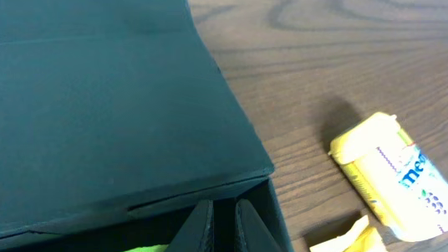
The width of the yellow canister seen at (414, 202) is 0.056 m.
